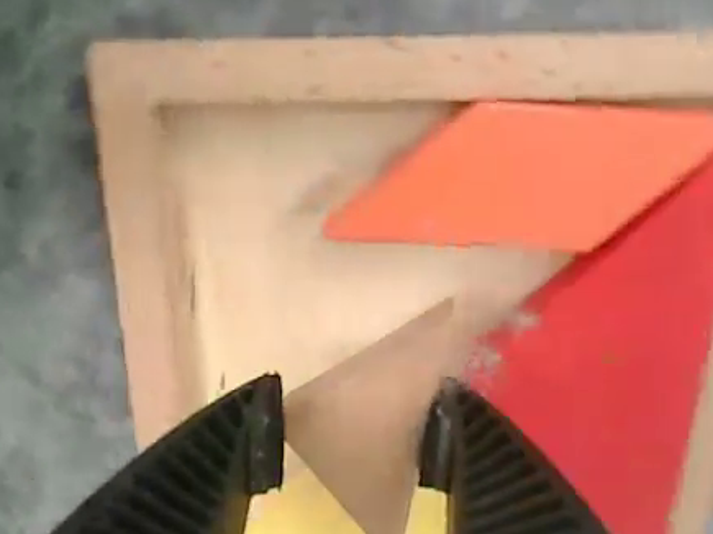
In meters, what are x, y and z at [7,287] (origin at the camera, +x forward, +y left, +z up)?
(0.149, 0.071, -0.004)

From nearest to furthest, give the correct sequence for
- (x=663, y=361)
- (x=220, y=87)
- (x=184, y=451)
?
(x=184, y=451) → (x=220, y=87) → (x=663, y=361)

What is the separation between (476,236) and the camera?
140mm

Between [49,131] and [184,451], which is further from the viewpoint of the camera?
[49,131]

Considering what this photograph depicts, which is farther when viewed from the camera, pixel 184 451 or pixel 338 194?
pixel 338 194

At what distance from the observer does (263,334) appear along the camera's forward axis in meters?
0.153

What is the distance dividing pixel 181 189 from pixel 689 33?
98 millimetres

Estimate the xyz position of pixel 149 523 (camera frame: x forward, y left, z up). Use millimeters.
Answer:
(91, 25, -32)

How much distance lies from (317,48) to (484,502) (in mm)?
78

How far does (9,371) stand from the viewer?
0.504 ft

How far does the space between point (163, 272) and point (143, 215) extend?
0.038 ft

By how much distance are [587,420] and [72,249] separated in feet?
0.364

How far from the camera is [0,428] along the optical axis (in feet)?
0.515

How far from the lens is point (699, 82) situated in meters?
0.134

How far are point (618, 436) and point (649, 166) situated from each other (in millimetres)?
58

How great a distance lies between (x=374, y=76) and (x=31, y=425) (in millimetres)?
103

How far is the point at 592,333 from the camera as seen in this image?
0.490ft

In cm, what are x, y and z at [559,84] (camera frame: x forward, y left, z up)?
(13.2, -3.5, 3.2)

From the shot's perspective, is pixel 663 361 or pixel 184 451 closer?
pixel 184 451

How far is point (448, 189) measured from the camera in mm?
135

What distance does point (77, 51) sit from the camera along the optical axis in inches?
5.25

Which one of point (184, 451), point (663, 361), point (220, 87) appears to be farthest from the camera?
point (663, 361)

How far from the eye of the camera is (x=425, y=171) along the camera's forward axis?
0.134 m
